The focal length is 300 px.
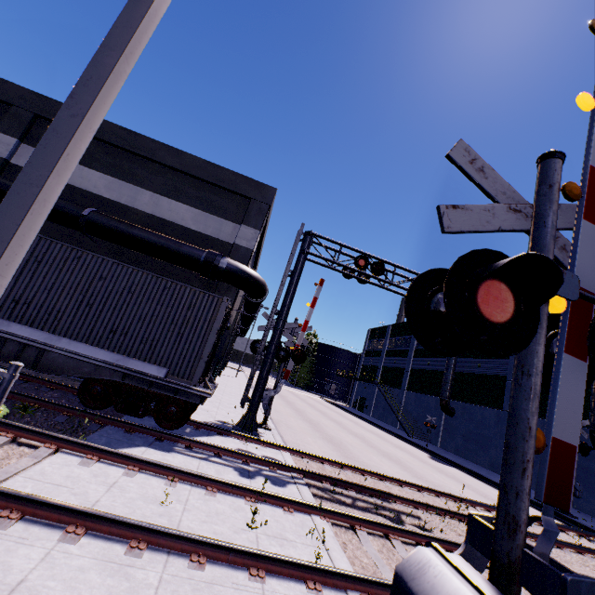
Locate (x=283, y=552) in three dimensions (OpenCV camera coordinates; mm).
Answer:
(-224, 3967, 4625)

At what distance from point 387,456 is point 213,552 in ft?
53.4

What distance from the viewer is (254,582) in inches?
150

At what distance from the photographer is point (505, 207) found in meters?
2.69

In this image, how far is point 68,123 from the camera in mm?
2199

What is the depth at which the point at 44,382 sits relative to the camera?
9.26m

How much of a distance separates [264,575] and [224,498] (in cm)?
206

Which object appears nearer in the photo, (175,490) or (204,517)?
(204,517)

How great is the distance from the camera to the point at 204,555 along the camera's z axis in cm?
395

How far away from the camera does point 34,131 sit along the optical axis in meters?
13.3

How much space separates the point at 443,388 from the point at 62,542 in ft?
109

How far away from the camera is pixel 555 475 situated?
84.7 inches

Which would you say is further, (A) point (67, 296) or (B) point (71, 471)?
(A) point (67, 296)

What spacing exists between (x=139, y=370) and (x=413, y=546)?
768 cm

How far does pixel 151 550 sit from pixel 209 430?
21.3 ft

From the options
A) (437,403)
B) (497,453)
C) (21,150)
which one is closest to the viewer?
(21,150)

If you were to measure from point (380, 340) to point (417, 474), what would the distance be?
123 ft

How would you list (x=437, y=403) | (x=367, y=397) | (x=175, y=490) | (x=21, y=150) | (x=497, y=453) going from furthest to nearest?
(x=367, y=397) > (x=437, y=403) > (x=497, y=453) > (x=21, y=150) > (x=175, y=490)

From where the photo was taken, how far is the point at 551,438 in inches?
86.7

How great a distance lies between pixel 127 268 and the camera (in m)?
8.52

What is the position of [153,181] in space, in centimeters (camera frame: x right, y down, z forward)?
(-673, -542, 1394)

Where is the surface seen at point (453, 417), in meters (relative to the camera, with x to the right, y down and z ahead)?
(15.76, 12.18, 30.11)

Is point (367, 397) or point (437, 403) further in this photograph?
point (367, 397)
